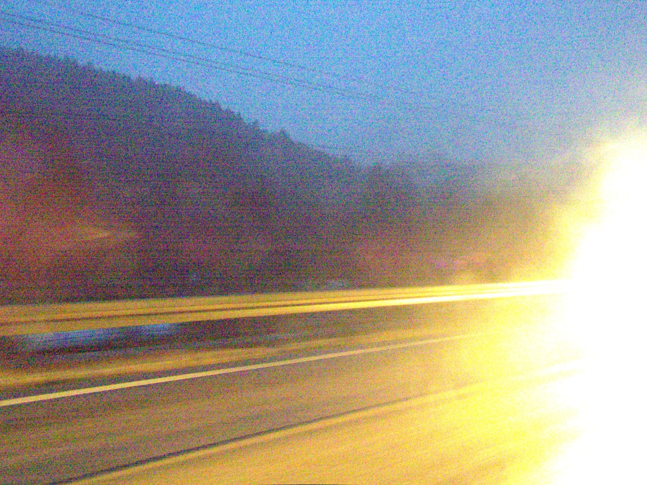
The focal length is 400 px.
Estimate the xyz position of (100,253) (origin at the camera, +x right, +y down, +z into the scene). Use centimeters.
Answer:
(-1011, 48, 1765)

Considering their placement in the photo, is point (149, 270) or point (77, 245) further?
point (149, 270)

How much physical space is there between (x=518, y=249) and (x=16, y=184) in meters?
31.9

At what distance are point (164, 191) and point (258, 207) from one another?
14.7 feet

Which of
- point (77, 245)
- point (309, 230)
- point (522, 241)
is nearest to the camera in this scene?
point (77, 245)

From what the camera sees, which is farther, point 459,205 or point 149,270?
point 459,205

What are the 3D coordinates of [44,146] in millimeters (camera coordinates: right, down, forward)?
(-26963, -8876, 37636)

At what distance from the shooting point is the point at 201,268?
60.4ft

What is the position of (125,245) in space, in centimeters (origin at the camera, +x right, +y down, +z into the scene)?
(-855, 11, 1694)

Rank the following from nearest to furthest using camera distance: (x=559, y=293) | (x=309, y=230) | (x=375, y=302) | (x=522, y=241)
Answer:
(x=375, y=302), (x=559, y=293), (x=522, y=241), (x=309, y=230)

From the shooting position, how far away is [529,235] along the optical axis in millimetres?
32560

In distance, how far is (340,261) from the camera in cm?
2287

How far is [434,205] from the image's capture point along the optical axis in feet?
120

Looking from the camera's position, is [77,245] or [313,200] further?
[313,200]

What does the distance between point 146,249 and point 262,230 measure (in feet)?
18.2

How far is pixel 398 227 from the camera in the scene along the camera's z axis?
24.9 metres

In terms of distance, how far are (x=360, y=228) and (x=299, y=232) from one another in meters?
17.5

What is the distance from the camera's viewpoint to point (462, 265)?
29264mm

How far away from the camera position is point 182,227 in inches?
781

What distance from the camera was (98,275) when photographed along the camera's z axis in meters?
17.6

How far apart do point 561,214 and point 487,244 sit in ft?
47.9

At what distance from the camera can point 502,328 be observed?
7.55m

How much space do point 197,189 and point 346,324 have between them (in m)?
8.87
